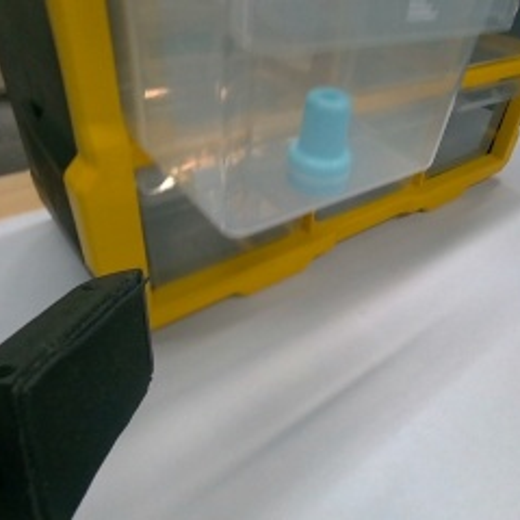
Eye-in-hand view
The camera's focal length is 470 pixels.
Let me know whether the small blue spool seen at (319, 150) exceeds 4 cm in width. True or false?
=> False.
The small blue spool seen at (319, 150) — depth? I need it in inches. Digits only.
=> 6.6
